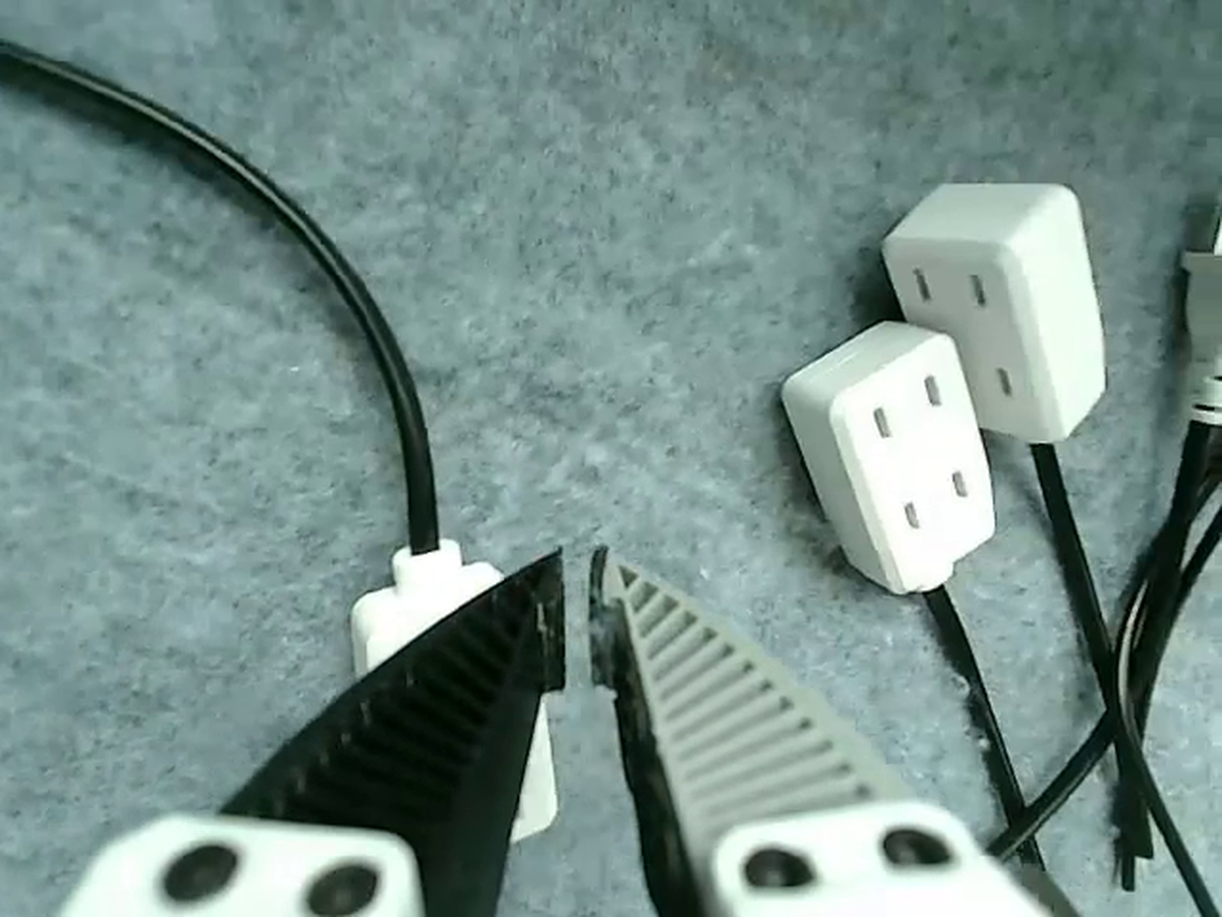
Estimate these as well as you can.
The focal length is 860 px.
Let's figure out how wide one of the outlet sockets is.
[A] 0.033 meters
[B] 0.015 meters
[C] 0.007 meters
[D] 0.071 meters
A
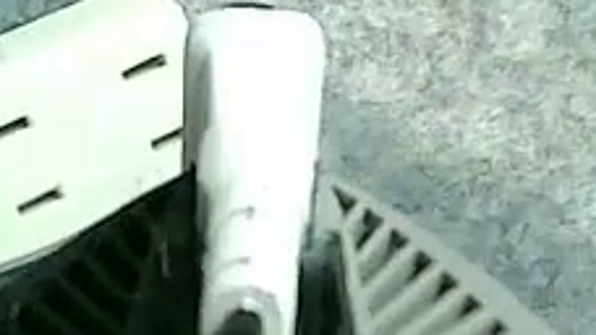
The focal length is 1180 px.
Let's figure out how wide the white two-prong plug is. (Unit: m)
0.012 meters
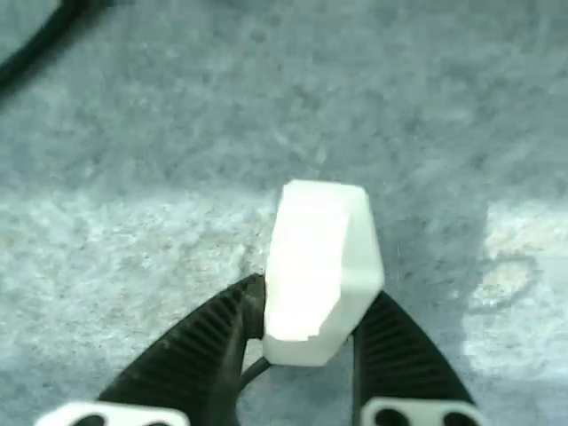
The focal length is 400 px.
Let's figure out how wide the white outlet socket is.
[A] 0.058 meters
[B] 0.034 meters
B
